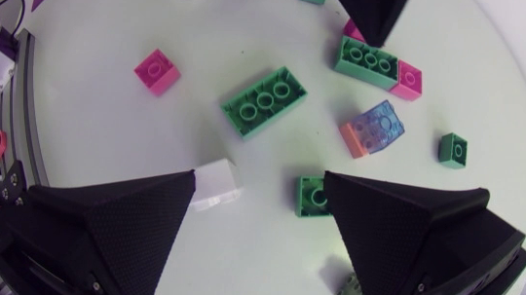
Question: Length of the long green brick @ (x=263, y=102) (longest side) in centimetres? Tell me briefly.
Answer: close to 6.4 centimetres

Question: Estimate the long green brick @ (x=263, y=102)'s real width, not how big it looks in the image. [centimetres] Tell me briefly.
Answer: 3.3 centimetres, roughly.

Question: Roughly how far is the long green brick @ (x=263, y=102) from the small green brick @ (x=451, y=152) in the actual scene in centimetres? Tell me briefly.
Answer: Best guess: 20.2 centimetres.

